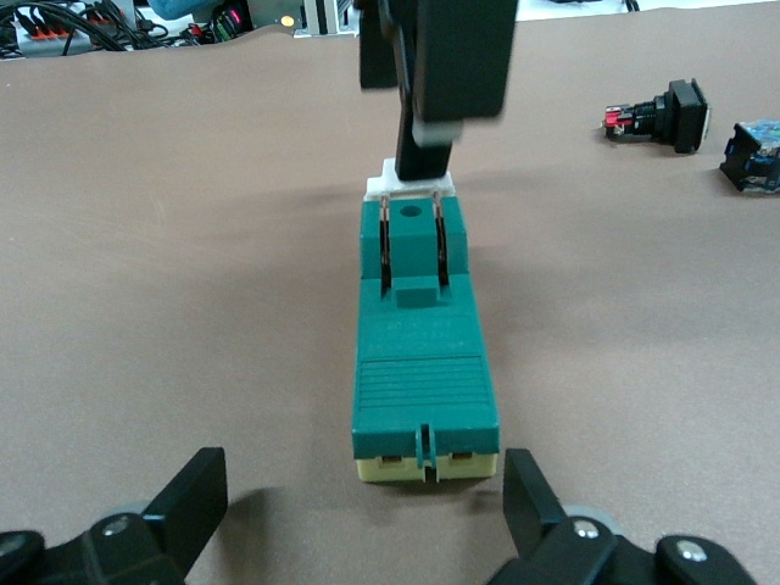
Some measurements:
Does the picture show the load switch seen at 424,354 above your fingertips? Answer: Yes.
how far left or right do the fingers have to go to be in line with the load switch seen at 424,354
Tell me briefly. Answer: 21 millimetres to the right, roughly.
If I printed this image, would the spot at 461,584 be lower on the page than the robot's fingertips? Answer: Yes.
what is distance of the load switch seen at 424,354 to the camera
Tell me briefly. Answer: Roughly 156 millimetres from the viewpoint.
